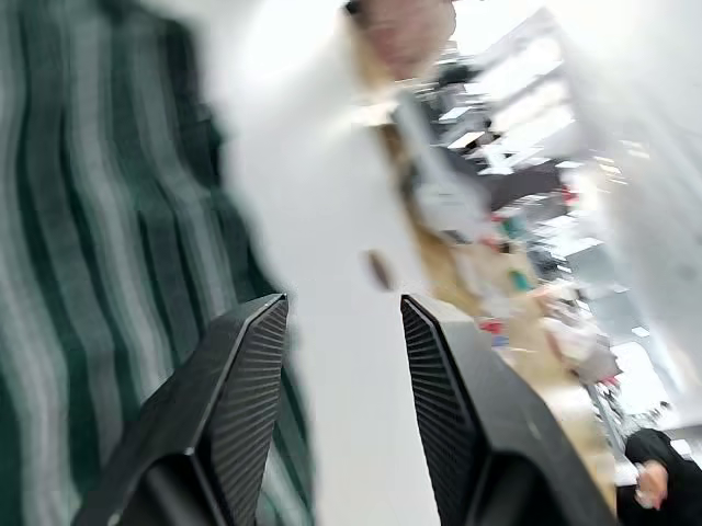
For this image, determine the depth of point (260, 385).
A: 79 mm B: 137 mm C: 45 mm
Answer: A
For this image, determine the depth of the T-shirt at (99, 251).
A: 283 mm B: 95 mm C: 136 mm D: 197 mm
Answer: C
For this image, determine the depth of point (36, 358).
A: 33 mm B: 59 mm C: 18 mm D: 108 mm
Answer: D
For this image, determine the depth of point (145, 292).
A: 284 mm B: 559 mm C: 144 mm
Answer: C
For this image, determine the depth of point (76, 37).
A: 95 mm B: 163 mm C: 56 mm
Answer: B
